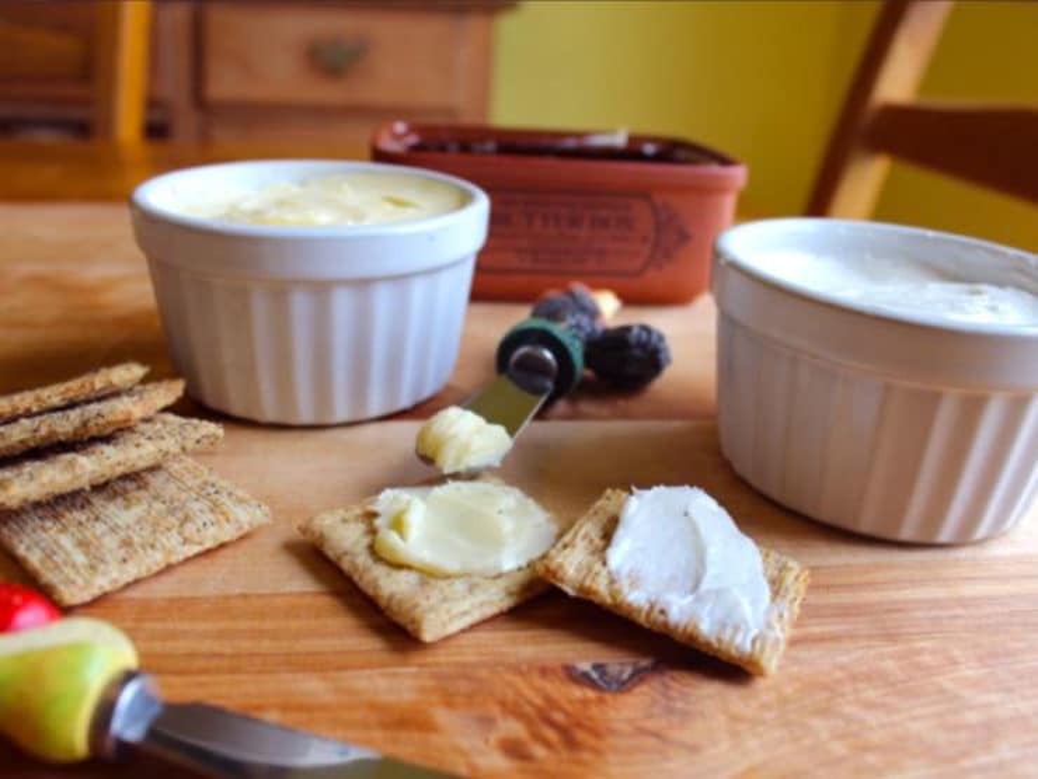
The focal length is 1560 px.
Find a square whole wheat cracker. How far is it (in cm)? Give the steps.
Position in the image: (608, 594)
Edges: (551, 549), (787, 630)
Size in the image = sqrt((787 - 551)^2 + (630 - 549)^2) = 250 px
Physical size: about 5.0 cm
Distance = focal length * physical size / size in the image = 1560 * 5.0 / 250 = 31.2 cm
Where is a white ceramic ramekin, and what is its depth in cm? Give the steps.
Position in the image: (307, 298)
Edges: (150, 270), (462, 320)
Size in the image = sqrt((462 - 150)^2 + (320 - 270)^2) = 316 px
Physical size: about 7.7 cm
Distance = focal length * physical size / size in the image = 1560 * 7.7 / 316 = 38.0 cm
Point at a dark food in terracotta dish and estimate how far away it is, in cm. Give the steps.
Position in the image: (575, 150)
Edges: (413, 145), (716, 156)
Size in the image = sqrt((716 - 413)^2 + (156 - 145)^2) = 303 px
Physical size: about 10.0 cm
Distance = focal length * physical size / size in the image = 1560 * 10.0 / 303 = 51.5 cm
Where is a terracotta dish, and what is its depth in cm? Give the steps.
Position in the image: (582, 207)
Edges: (372, 153), (717, 232)
Size in the image = sqrt((717 - 372)^2 + (232 - 153)^2) = 354 px
Physical size: about 11.2 cm
Distance = focal length * physical size / size in the image = 1560 * 11.2 / 354 = 49.4 cm
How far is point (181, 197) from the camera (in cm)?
40.2
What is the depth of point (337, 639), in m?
0.306
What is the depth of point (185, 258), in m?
0.369
